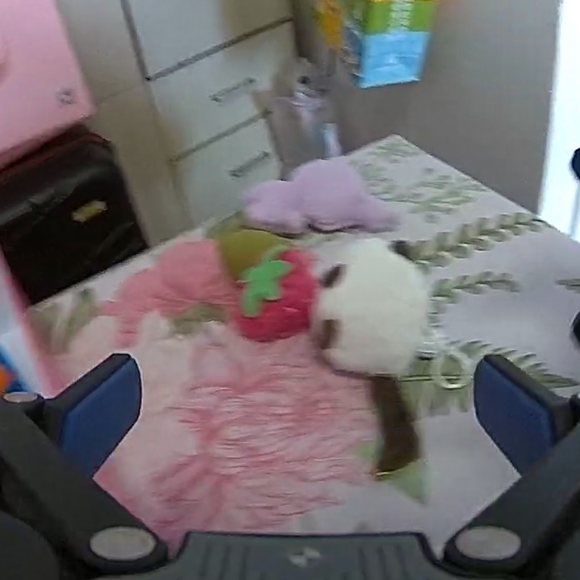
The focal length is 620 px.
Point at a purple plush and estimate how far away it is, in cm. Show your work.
Position in the image: (319, 200)
Endpoints: (243, 200), (372, 194)
Size in pixels = √((372 − 243)² + (200 − 194)²) = 129 px
True size ≈ 10.4 cm
Depth = focal length × true size / size in pixels = 620 × 10.4 / 129 = 50.0 cm
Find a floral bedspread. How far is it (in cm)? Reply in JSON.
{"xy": [243, 437], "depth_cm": 36.2}
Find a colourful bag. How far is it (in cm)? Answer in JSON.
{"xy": [386, 13], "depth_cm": 84.0}
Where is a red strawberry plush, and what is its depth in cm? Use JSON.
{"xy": [277, 297], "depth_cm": 40.6}
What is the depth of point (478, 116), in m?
0.928
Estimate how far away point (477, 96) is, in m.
0.909
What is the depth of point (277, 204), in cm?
49.2
